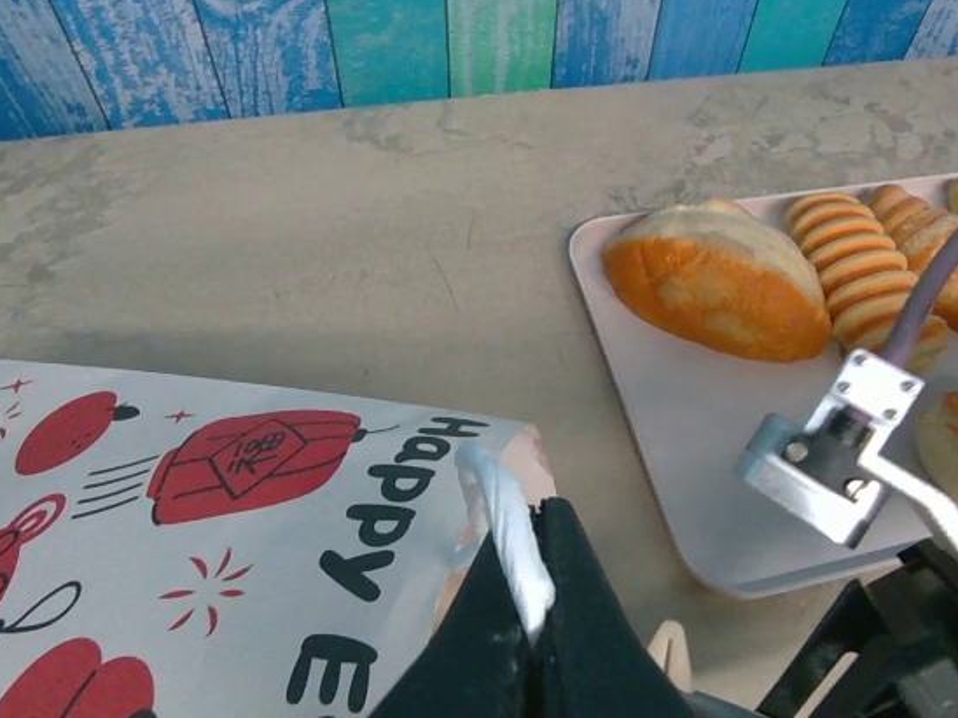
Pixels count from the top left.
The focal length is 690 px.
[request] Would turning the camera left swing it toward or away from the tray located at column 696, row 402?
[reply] away from
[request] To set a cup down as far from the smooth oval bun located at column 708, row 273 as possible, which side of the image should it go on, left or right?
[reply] left
